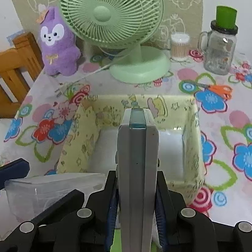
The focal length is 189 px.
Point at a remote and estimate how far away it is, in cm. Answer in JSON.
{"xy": [136, 183], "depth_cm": 9.3}
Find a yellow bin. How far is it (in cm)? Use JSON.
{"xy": [191, 152], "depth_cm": 25.9}
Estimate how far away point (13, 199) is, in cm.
12.5
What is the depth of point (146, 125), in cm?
8.6
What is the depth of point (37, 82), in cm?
55.4
